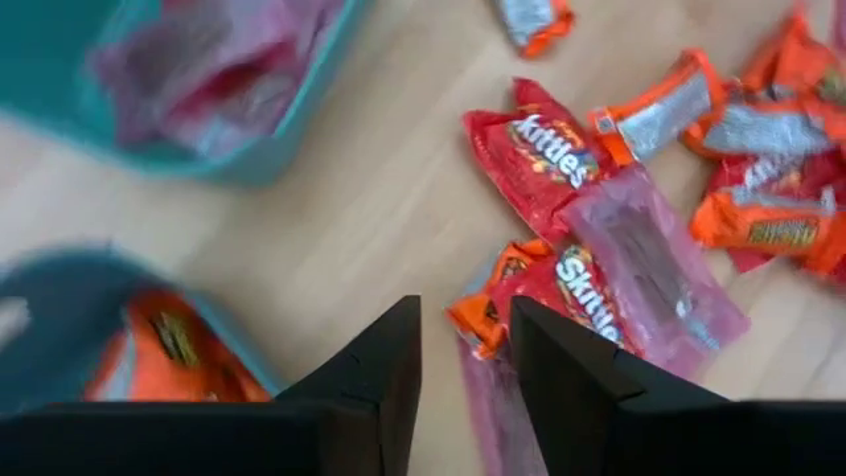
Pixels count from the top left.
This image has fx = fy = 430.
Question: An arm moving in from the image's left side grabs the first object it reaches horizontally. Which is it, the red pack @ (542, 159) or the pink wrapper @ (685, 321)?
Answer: The red pack.

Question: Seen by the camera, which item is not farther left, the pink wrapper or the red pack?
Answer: The pink wrapper.

